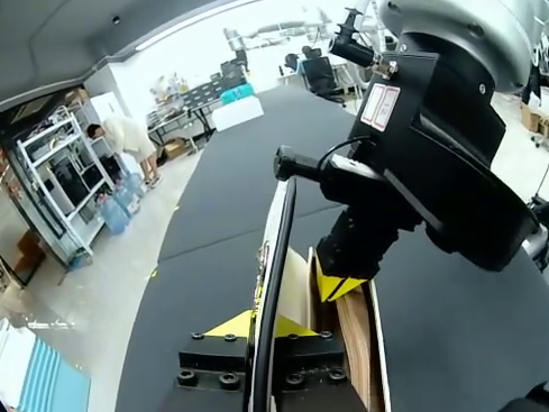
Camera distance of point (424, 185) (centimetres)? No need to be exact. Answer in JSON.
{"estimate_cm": 9}
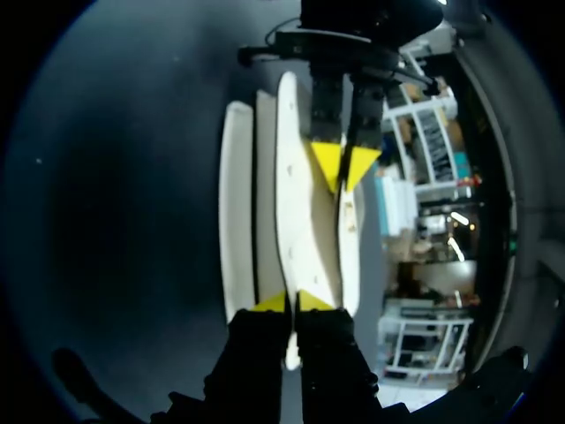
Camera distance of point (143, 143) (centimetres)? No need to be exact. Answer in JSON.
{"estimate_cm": 9}
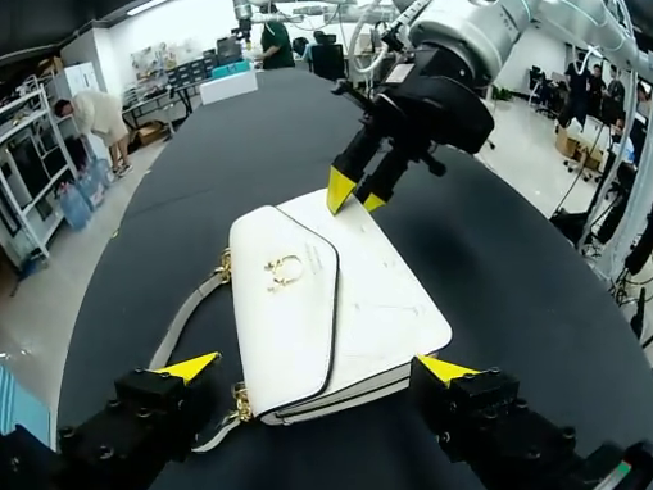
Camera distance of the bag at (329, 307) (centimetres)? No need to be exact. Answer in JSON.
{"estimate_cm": 18}
